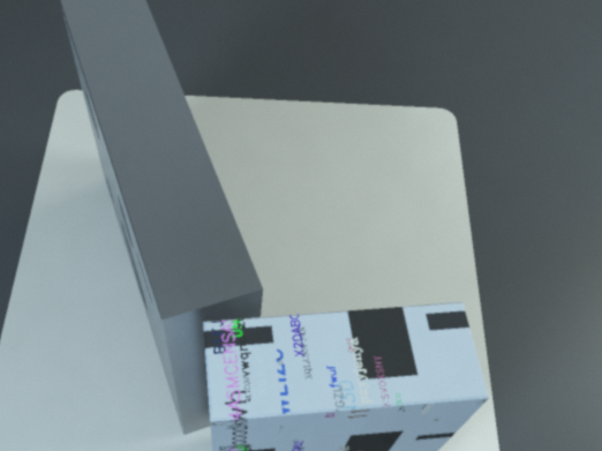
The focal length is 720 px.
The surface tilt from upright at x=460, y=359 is 90 deg.
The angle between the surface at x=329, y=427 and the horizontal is 90 deg.
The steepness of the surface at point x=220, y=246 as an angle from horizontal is 0 deg.
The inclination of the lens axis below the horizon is 58 deg.
